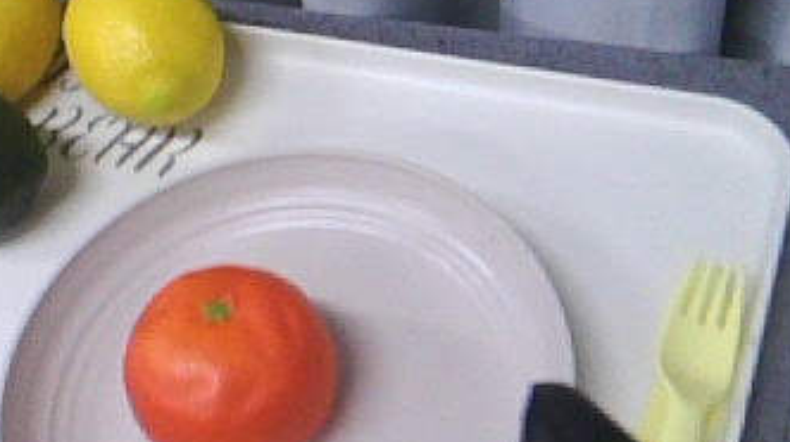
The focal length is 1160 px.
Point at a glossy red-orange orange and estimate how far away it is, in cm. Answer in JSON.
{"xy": [232, 364], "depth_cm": 36.3}
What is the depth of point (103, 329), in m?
0.456
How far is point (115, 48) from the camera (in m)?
0.482
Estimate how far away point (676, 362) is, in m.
0.382
